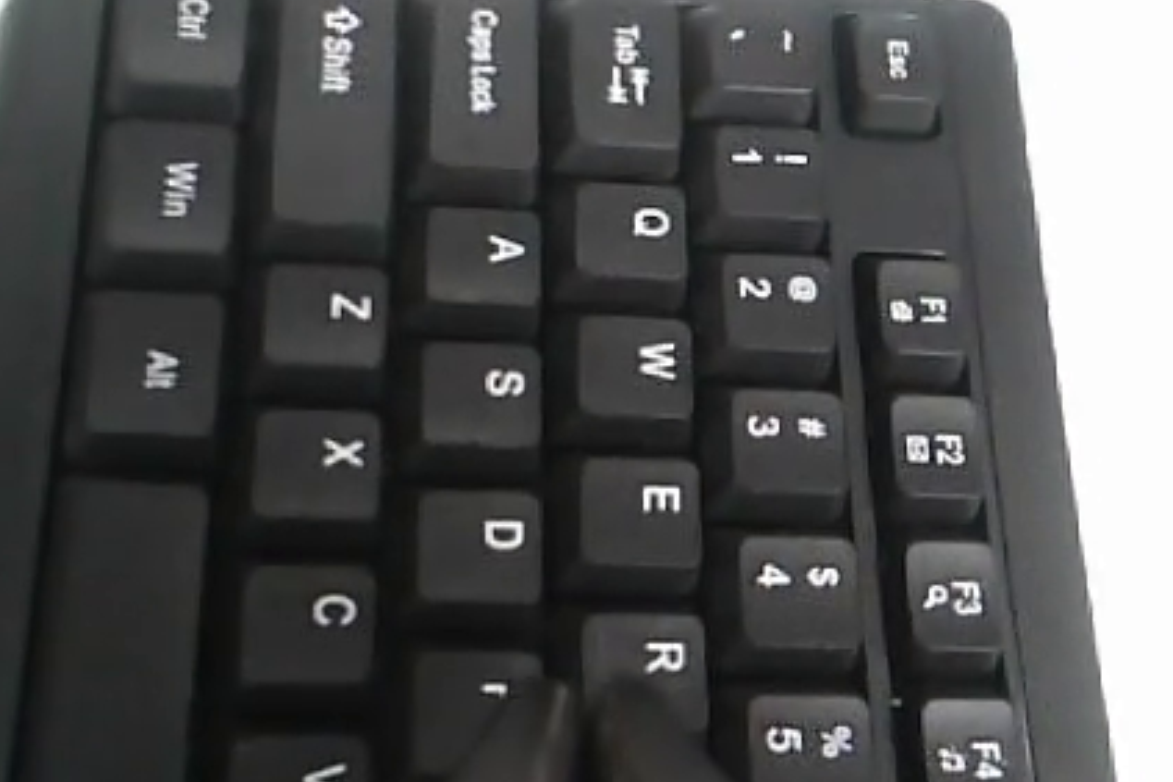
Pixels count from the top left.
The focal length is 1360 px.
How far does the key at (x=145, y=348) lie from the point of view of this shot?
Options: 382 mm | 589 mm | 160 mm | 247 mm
160 mm
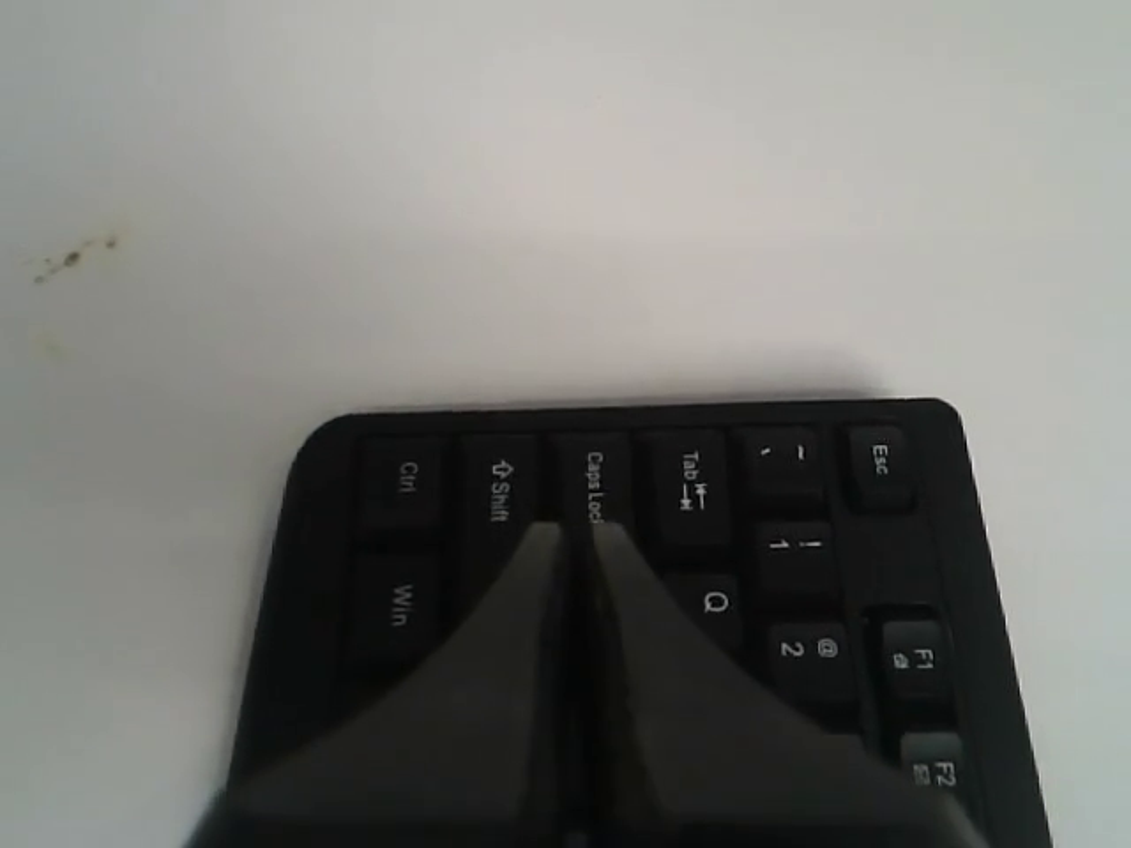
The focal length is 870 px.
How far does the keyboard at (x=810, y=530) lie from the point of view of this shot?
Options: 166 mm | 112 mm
166 mm
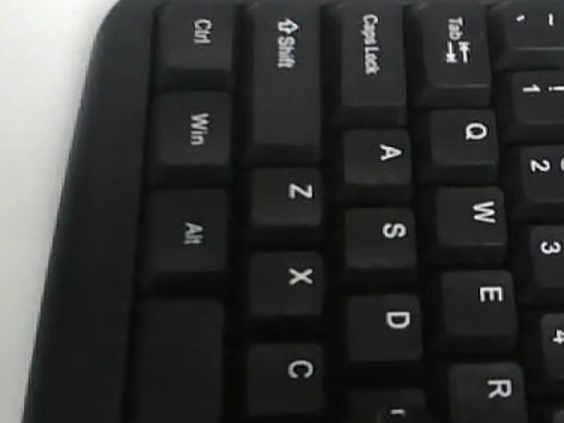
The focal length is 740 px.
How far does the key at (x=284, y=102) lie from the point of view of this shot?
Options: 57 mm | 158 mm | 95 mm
158 mm
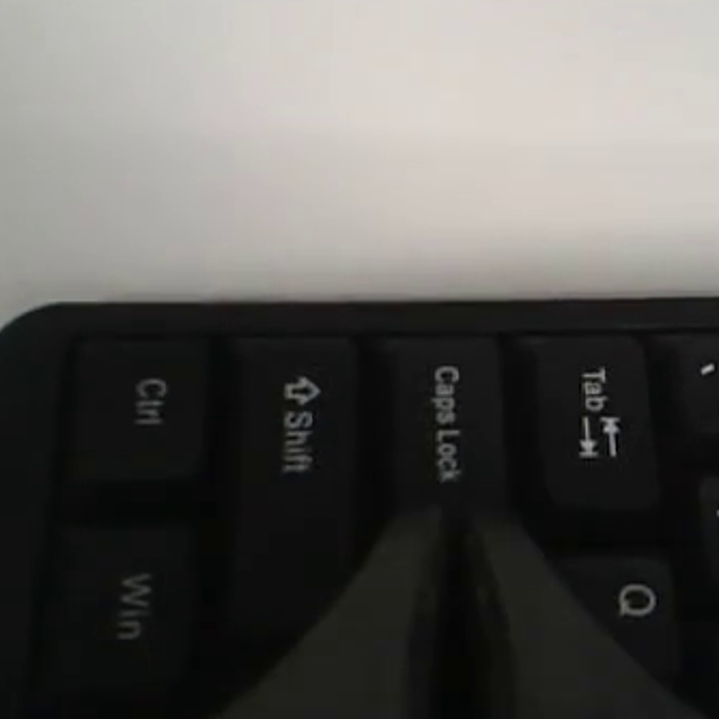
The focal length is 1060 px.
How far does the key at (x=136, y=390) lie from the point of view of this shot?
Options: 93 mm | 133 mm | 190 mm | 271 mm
133 mm
